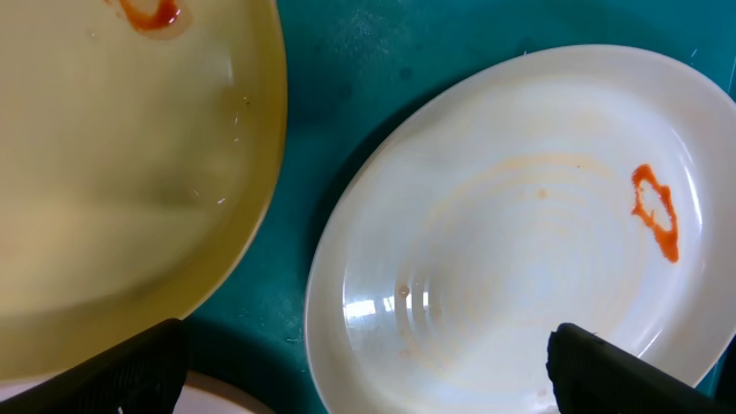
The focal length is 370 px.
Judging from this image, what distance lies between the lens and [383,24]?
0.122 meters

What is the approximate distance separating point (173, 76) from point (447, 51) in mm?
89

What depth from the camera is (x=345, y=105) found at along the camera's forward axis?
0.422 ft

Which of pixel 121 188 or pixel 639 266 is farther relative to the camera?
pixel 639 266

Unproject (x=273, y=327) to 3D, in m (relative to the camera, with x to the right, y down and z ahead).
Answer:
(-0.039, 0.048, 0.151)

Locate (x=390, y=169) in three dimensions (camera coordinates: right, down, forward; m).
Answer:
(0.007, -0.013, 0.130)

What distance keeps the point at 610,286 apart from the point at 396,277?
0.331 ft

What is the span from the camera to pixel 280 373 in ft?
0.518

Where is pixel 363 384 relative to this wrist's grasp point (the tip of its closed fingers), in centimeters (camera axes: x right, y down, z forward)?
(-0.1, 4.2, 6.4)

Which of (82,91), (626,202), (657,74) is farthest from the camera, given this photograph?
(626,202)

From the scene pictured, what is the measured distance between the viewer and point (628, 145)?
146mm

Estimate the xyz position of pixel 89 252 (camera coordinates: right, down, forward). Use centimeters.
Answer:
(-9.4, 1.5, 12.5)

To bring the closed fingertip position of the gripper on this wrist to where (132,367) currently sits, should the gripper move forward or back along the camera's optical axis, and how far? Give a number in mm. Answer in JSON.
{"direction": "back", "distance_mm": 22}

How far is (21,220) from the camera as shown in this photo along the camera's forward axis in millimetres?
116

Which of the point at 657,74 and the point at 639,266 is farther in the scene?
the point at 639,266

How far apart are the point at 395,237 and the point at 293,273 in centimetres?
4.2

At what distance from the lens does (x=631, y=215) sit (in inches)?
6.19

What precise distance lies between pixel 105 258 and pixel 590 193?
18.3 centimetres

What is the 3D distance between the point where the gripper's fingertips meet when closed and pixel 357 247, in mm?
47

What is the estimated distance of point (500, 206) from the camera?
0.482 feet

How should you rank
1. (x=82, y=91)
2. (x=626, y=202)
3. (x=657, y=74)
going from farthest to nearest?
(x=626, y=202) > (x=657, y=74) > (x=82, y=91)

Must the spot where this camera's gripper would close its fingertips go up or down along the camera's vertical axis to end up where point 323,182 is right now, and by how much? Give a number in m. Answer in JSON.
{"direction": "up", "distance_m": 0.043}

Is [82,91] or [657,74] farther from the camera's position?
[657,74]

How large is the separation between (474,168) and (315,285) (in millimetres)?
72

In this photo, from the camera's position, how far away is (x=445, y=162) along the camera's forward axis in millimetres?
136

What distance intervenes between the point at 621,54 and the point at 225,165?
0.444 feet

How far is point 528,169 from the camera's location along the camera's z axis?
5.65 inches
